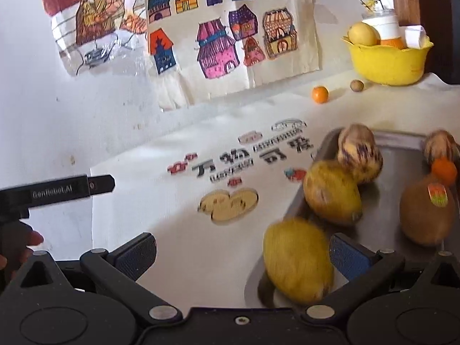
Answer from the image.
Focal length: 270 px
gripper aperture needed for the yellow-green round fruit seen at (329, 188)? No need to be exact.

Approximately 5 centimetres

